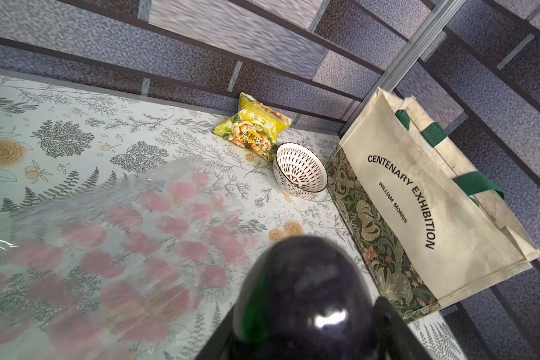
If the gripper travels 300 millimetres the way it's pointing, do its fingertips stop short of the point level with the snack packet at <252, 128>?
1. No 2. Yes
=> 2.
If the basket at <300, 173> stays put, does the gripper need to shift left to align with it?
1. No 2. Yes
=> 2.
Which way must the snack packet move, left or right in the image, to line up with the gripper?
1. left 2. right
=> 2.
